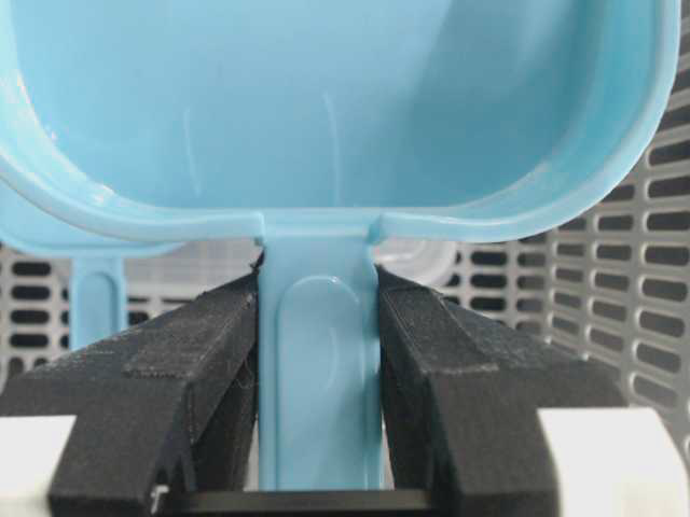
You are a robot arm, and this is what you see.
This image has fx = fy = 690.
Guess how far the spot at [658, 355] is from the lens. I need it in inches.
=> Depth: 13 in.
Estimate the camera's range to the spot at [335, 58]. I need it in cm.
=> I'd estimate 18 cm.
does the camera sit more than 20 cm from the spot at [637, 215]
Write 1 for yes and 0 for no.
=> 1
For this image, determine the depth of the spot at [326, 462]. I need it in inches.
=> Estimated at 5 in.
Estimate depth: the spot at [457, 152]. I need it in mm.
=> Its depth is about 178 mm.
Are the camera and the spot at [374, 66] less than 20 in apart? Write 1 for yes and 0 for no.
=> 1
